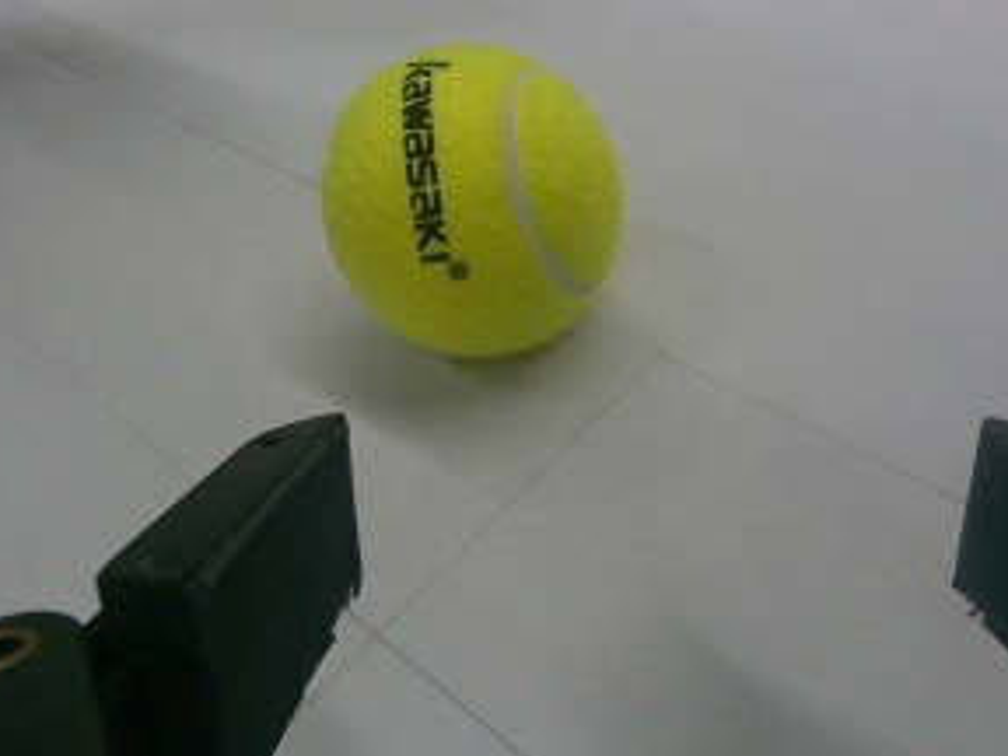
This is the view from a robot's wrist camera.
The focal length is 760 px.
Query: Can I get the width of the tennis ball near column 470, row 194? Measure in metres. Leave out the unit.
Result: 0.061
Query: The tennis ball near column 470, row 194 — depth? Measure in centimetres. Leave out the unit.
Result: 14.3
